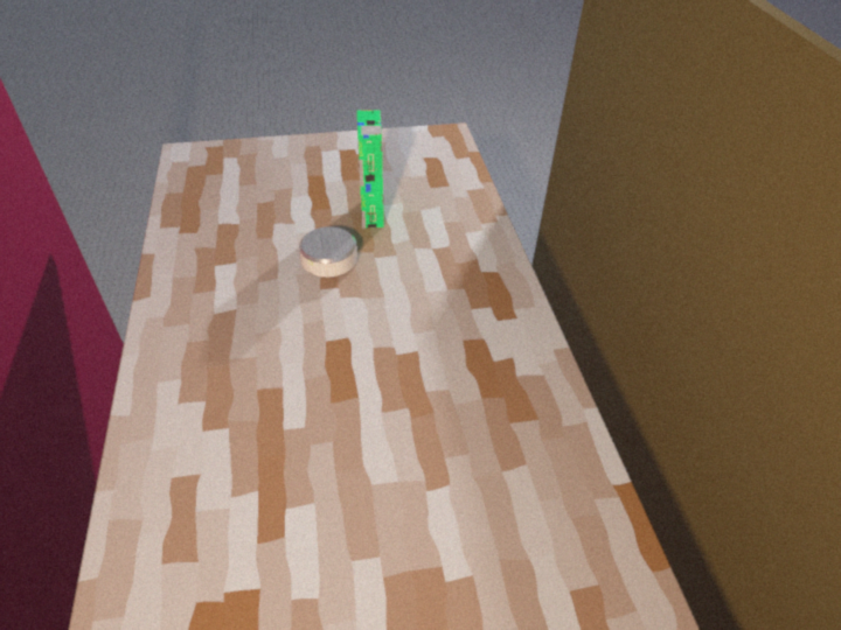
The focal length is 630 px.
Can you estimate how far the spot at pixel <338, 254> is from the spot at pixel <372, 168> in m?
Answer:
~0.142 m
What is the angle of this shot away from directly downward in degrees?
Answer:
~45°
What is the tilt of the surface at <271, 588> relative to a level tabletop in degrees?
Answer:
~0°
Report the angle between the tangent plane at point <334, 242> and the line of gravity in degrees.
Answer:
~90°
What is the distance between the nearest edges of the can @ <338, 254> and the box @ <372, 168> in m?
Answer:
~0.051 m
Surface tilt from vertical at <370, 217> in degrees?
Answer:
~0°
